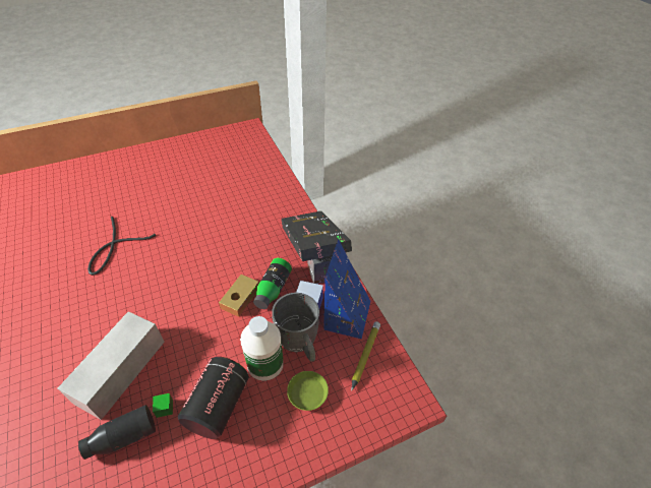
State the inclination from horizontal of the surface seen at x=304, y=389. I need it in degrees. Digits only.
0
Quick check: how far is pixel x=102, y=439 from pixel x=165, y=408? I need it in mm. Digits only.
96
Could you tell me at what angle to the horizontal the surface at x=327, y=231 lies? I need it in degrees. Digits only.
28
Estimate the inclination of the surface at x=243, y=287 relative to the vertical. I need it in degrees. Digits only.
90
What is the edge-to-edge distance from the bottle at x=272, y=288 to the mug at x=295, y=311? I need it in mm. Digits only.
38
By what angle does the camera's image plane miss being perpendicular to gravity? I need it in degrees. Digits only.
42
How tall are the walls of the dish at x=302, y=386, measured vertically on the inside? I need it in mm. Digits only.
12
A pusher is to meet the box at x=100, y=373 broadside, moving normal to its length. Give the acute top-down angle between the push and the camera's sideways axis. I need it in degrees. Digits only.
24
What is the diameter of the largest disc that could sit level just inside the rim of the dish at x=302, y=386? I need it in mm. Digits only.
68
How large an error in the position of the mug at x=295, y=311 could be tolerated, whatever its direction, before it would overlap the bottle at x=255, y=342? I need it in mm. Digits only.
5
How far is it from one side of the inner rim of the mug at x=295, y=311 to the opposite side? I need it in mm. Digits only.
78
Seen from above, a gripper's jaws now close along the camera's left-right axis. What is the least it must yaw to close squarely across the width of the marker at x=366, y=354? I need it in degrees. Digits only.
21
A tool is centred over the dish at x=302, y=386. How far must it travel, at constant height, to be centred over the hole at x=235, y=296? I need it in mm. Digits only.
240
